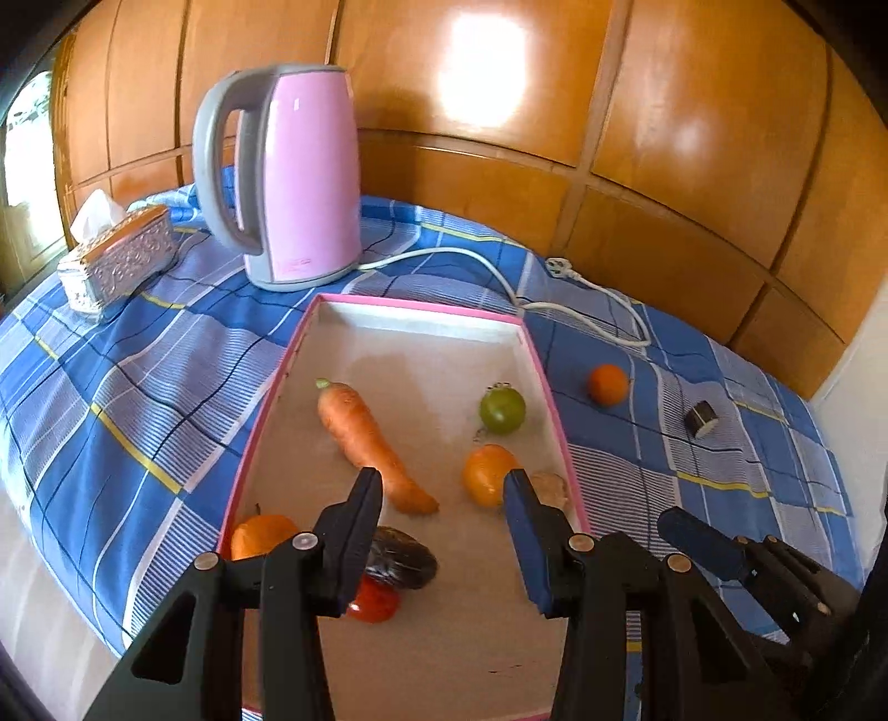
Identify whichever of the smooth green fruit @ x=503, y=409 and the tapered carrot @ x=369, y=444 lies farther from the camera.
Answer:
The smooth green fruit.
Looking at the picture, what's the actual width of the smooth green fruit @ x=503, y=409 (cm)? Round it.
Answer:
Approx. 3 cm.
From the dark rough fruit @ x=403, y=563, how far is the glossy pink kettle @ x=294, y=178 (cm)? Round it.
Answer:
Approx. 31 cm.
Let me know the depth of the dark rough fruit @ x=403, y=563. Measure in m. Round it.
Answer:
Approx. 0.13 m.
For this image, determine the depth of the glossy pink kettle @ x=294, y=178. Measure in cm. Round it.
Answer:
Approx. 25 cm.
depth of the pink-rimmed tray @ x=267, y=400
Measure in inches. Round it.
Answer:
Approx. 7 in.
